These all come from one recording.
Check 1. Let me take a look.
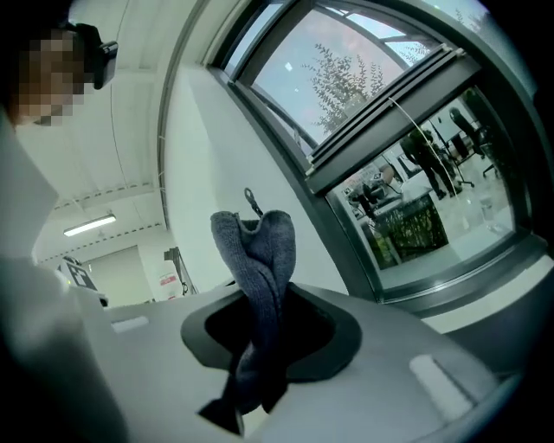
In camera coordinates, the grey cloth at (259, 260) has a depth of 0.088 m.
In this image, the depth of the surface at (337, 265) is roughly 0.378 m.
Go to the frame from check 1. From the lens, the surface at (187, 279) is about 2.403 m away.
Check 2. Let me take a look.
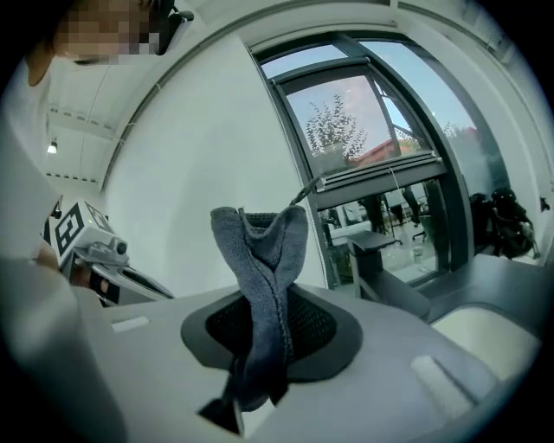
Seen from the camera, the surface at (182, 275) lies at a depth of 0.432 m.
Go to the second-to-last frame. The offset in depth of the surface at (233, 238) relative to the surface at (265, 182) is -0.317 m.
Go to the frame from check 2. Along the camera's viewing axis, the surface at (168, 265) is 0.468 m out.
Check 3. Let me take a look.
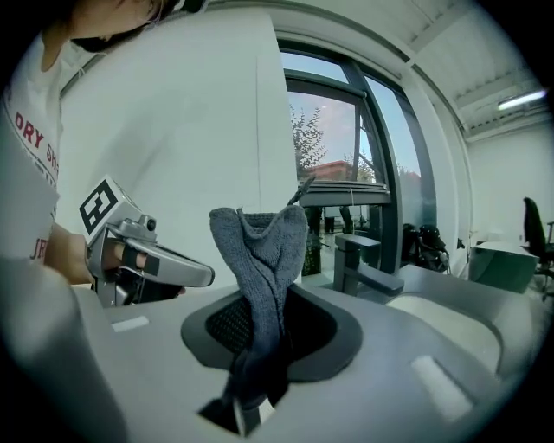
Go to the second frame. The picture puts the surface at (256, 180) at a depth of 0.336 m.
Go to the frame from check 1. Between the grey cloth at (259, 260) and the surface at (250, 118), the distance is 0.645 m.
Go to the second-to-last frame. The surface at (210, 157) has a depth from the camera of 0.401 m.
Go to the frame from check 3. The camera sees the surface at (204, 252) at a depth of 0.235 m.
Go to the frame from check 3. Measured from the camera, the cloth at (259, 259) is 0.086 m away.
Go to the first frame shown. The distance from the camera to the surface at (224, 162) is 0.331 m.
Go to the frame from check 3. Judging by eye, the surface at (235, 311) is 0.072 m from the camera.
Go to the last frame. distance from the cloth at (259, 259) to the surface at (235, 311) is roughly 0.039 m
